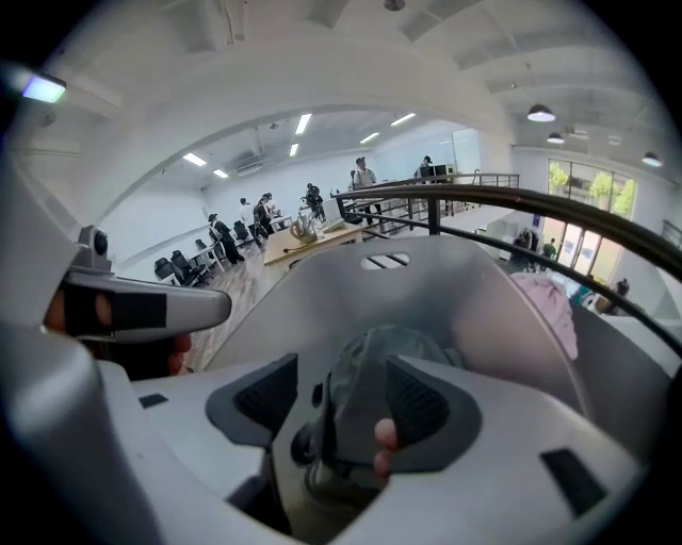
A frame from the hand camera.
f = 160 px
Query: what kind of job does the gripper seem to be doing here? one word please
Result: laundry
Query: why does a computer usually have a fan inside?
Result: it moves air over the hot parts so they don't overheat.
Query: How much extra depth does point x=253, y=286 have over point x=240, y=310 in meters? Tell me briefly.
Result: Measured from the camera, point x=253, y=286 sits behind point x=240, y=310 by 0.531 m.
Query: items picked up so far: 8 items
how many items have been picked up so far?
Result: 8 items
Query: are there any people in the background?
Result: yes, several
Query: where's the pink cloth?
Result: it's draped over the rim of the big grey container, on the right side.
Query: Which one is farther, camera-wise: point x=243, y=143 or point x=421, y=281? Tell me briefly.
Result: From the camera's viewpoint, the farther of point x=243, y=143 and point x=421, y=281 is point x=243, y=143.
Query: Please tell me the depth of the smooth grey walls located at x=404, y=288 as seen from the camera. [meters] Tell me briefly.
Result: The camera sees the smooth grey walls located at x=404, y=288 at a depth of 0.257 m.
